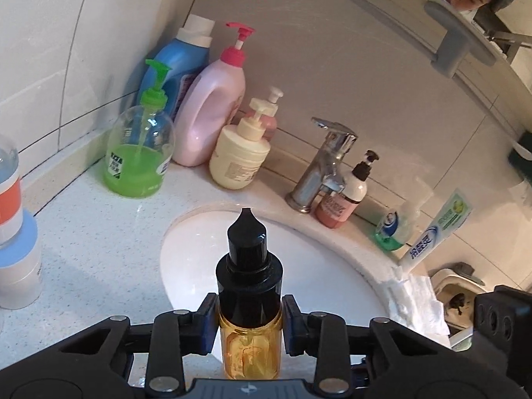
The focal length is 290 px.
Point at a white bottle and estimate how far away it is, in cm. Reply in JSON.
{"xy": [241, 150], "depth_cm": 38.8}
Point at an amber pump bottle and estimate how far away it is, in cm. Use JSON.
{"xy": [250, 274], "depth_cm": 12.5}
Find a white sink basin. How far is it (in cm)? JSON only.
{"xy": [321, 281], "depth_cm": 49.4}
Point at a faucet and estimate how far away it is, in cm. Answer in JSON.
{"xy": [327, 156], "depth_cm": 42.4}
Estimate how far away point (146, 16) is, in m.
0.29
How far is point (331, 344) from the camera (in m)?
0.08
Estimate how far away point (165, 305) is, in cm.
26.1
